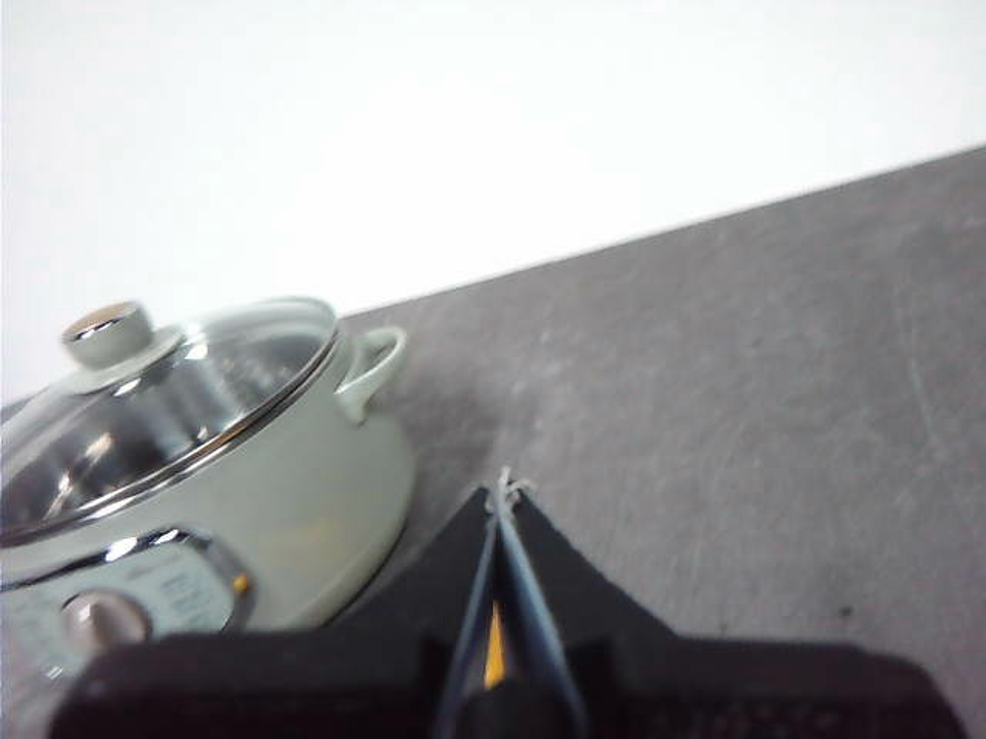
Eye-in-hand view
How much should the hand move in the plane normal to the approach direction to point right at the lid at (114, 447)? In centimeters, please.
Shift 26.0 centimeters left and 14.6 centimeters down.

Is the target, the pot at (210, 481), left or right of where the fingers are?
Should be left.

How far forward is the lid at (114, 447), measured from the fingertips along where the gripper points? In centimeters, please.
Approximately 30.1 centimeters.

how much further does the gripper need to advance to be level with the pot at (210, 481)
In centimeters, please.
About 17.2 centimeters along the axis.

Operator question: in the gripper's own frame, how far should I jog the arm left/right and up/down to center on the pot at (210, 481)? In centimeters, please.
It's 13.8 centimeters left and 9.6 centimeters down.

